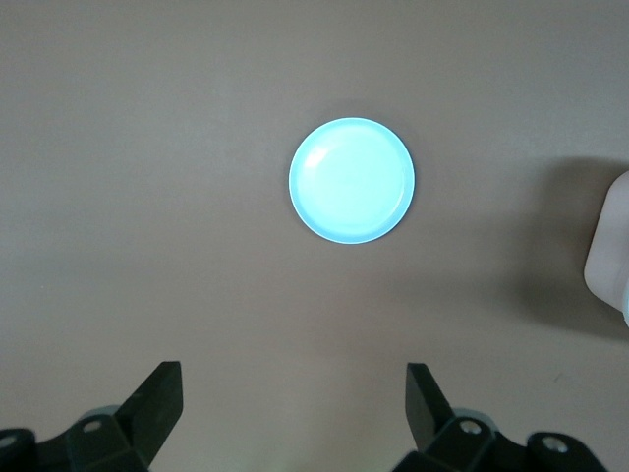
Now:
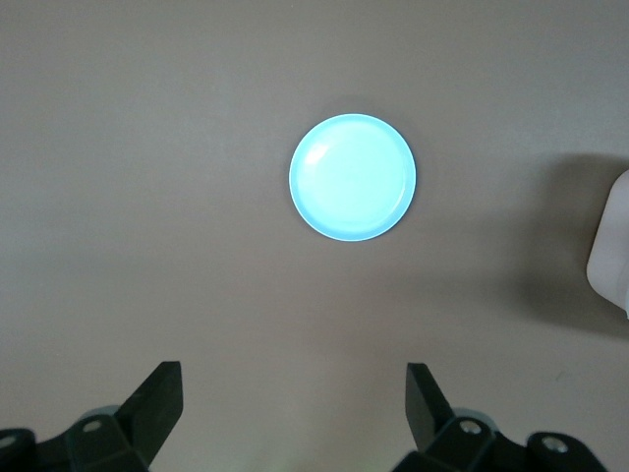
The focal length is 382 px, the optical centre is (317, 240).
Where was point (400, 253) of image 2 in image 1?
[399, 255]
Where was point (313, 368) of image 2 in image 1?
[312, 370]
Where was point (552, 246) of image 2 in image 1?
[550, 248]
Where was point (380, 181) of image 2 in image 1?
[379, 184]
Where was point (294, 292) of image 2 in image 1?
[294, 294]
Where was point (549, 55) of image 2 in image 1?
[546, 60]
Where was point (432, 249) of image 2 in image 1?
[431, 251]
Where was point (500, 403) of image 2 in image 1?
[499, 405]
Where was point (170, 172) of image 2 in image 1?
[171, 175]
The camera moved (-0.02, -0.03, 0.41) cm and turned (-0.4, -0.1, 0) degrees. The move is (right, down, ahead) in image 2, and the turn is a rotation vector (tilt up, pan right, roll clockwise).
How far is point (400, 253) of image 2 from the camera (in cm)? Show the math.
Match in image 1: (399, 255)
Lens distortion: small
Without the rotation = (399, 255) rotated by (0.4, 0.1, 0) degrees = (400, 252)
Parallax in y = 252 − 253 = -1 px, too small to triangulate
Depth by eye ≈ 58.9 cm
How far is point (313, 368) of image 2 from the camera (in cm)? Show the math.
Match in image 1: (312, 370)
Lens distortion: small
Without the rotation = (312, 370) rotated by (0.4, 0.1, 0) degrees = (313, 367)
Parallax in y = 367 − 368 = -1 px, too small to triangulate
Depth by eye ≈ 63.8 cm
